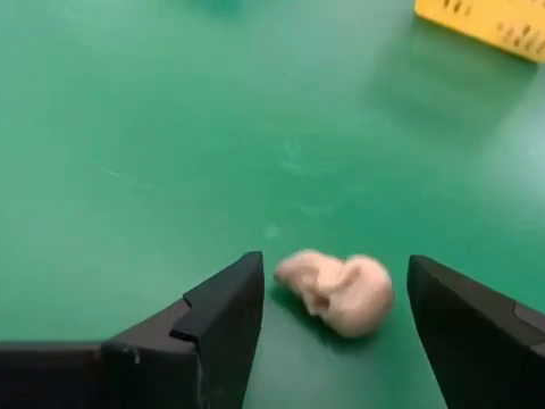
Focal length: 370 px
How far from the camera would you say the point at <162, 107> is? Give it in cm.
approximately 15.7 cm
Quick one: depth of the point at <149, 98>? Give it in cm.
approximately 15.9 cm
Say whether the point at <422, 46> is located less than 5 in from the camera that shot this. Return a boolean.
false
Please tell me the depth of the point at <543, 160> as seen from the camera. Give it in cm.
approximately 16.6 cm
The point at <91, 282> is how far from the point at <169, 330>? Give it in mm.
approximately 58 mm
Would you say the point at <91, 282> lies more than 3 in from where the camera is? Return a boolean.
true
